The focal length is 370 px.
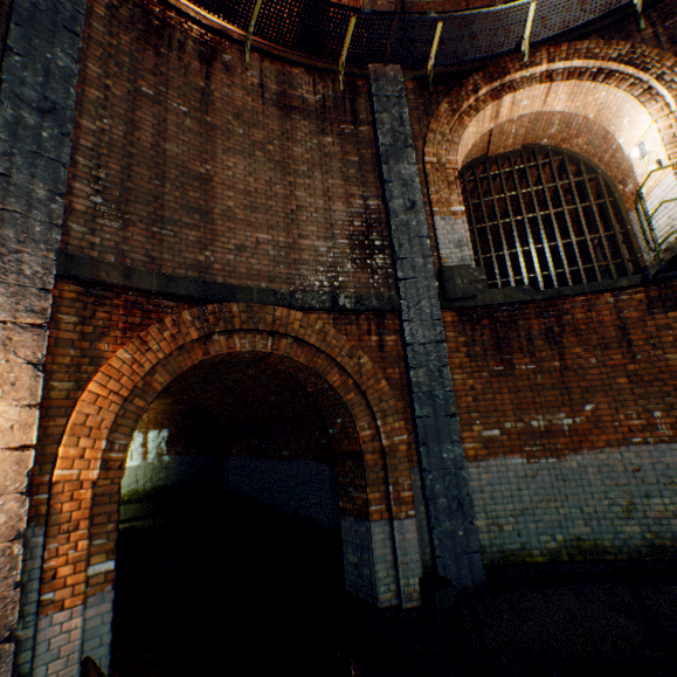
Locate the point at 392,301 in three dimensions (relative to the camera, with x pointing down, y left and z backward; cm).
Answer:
(-64, -90, -634)

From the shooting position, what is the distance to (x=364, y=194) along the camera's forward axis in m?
6.88

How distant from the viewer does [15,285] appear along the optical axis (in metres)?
3.56

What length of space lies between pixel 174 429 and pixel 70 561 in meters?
15.6

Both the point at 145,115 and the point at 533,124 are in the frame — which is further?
the point at 533,124

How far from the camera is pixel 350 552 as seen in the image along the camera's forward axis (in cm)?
592

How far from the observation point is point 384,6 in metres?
7.70

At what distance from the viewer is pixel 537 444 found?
6.02 metres

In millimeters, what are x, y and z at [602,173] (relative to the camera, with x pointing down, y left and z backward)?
(-4023, -6409, -9224)

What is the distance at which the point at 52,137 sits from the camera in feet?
13.4

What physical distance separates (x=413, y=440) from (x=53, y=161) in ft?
19.5

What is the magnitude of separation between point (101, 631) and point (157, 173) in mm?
5450

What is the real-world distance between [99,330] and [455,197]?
631 centimetres

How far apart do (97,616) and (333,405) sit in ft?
12.3

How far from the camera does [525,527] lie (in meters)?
5.77

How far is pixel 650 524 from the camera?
5561mm

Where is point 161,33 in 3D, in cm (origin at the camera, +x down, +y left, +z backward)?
(-484, 280, -573)

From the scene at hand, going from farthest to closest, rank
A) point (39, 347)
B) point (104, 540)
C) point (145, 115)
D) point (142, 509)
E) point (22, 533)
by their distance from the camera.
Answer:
point (142, 509) → point (145, 115) → point (104, 540) → point (39, 347) → point (22, 533)

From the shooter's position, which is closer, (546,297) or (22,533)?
(22,533)

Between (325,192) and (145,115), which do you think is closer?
(145,115)

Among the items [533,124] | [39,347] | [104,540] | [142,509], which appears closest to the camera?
[39,347]

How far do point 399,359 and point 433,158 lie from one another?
156 inches

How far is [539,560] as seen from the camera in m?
5.66
